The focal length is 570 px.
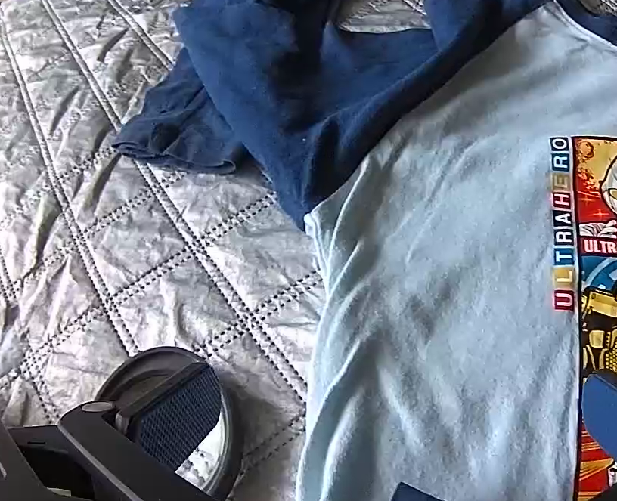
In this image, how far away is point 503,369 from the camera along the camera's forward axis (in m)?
0.201

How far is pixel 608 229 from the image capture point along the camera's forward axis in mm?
221

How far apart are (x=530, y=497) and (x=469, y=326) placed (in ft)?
0.235

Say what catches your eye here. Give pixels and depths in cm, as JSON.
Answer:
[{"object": "bed", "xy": [29, 205], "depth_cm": 30.8}, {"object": "shirt", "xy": [453, 221], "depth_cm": 24.4}]

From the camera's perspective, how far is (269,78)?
0.972 feet

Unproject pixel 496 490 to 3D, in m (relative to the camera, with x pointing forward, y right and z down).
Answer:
(0.176, 0.063, 0.085)

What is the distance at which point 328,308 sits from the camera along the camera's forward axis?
23.1cm

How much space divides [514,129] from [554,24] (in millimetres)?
97

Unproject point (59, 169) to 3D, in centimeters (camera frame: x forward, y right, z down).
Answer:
(31.9, -15.4, -4.8)

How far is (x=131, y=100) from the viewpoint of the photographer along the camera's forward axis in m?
0.346

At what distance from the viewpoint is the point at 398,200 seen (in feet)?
0.838

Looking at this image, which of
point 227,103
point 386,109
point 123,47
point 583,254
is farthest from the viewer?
point 123,47

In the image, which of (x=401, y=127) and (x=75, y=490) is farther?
(x=401, y=127)

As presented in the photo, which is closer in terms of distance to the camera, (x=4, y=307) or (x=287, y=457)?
(x=287, y=457)

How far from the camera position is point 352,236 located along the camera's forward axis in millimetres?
244

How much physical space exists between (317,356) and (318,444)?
1.43 inches

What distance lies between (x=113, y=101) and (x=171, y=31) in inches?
3.03

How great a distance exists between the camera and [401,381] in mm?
208
